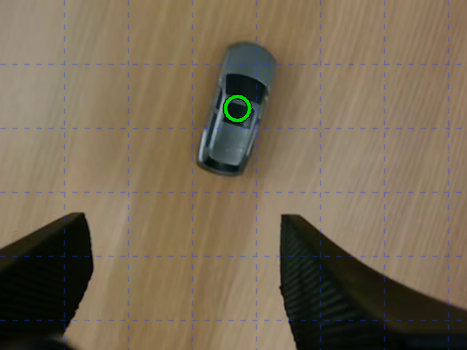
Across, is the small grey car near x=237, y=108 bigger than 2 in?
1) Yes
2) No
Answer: 2) No
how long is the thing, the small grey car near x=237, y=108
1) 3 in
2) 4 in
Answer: 1) 3 in
